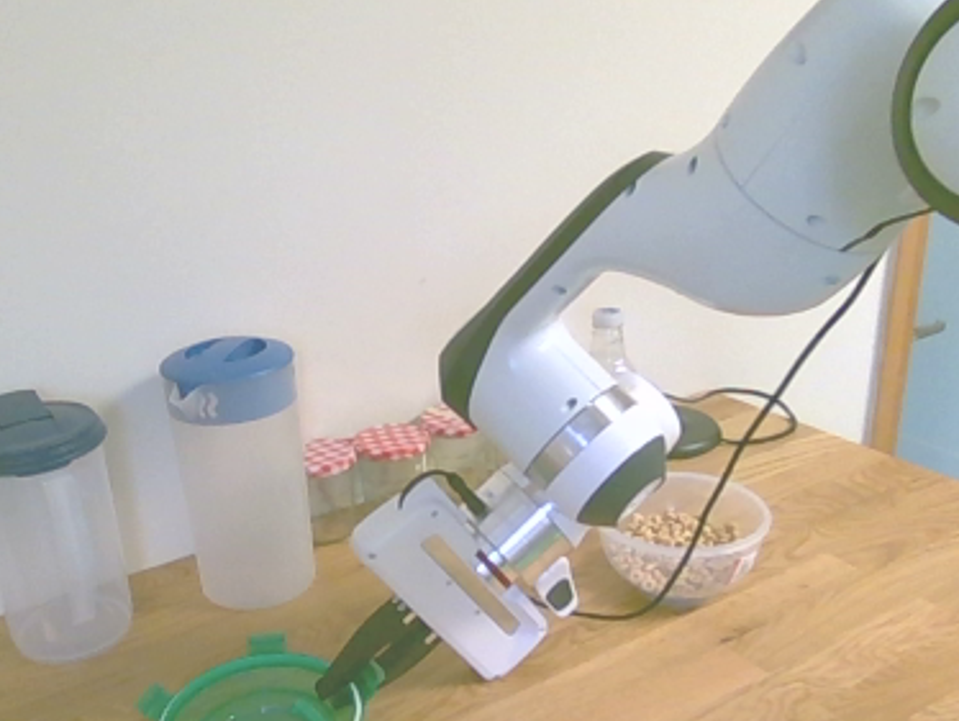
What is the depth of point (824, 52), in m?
0.464
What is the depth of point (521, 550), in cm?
77.4
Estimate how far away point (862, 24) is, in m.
0.450
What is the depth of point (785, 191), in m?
0.492
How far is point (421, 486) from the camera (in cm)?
75.9
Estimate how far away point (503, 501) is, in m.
0.783
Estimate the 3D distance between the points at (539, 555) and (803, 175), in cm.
37.3
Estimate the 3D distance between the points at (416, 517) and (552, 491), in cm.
10.5
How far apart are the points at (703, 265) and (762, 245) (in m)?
0.038
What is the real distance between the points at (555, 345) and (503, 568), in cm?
18.5
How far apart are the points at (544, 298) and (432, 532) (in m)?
0.203
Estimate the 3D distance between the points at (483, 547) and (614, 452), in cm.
15.2
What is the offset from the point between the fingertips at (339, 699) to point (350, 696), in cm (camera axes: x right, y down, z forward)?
0.8, -0.2, -0.1
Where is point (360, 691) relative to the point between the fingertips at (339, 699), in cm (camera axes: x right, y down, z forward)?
1.7, -0.7, -0.4
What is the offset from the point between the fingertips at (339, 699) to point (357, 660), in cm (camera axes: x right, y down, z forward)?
1.5, -3.3, -0.9
